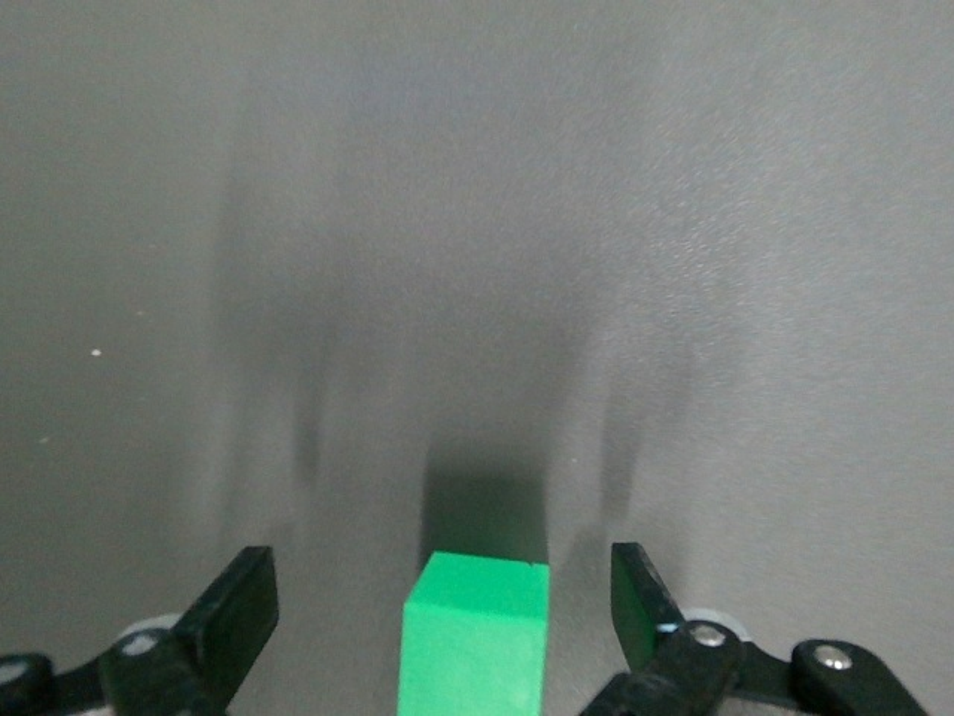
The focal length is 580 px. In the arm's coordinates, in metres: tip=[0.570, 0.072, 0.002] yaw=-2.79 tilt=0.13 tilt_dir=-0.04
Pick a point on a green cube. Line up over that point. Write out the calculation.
Green cube: pixel (474, 610)
Spot straight below the gripper: (445, 582)
Error right in the picture ≈ 0.012 m
Error up in the picture ≈ 0.004 m
Picture right, in the arm's axes = (cos(yaw), sin(yaw)) = (cos(-2.79), sin(-2.79)) = (-0.939, -0.344)
Picture up, in the arm's axes = (-sin(yaw), cos(yaw)) = (0.344, -0.939)
Move = error right * picture right + error up * picture up = 0.012 * (-0.939, -0.344) + 0.004 * (0.344, -0.939) = (-0.010, -0.008) m
Goal = tip + move = (0.570, 0.072) + (-0.010, -0.008) = (0.560, 0.064) m
Distance to move = sqrt((-0.010)^2 + (-0.008)^2) = 0.013 m
Lined up to begin with (within 0.02 m)? 0.013 < 0.02, so yes
